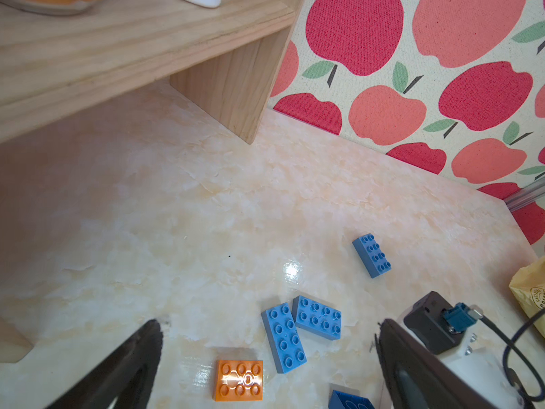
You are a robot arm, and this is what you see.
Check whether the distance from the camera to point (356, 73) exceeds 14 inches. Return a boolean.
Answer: true
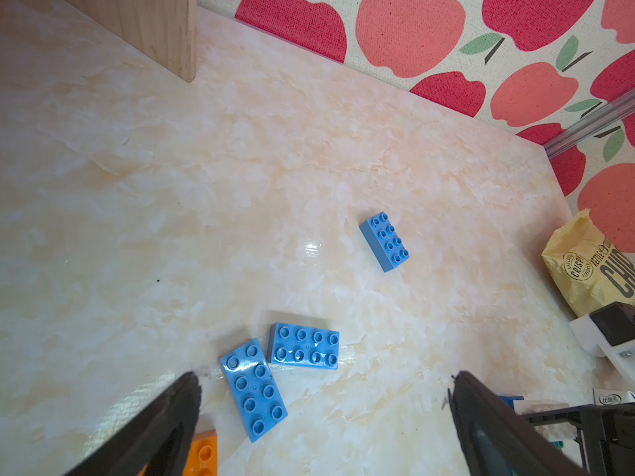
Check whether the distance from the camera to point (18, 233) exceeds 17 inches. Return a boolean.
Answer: false
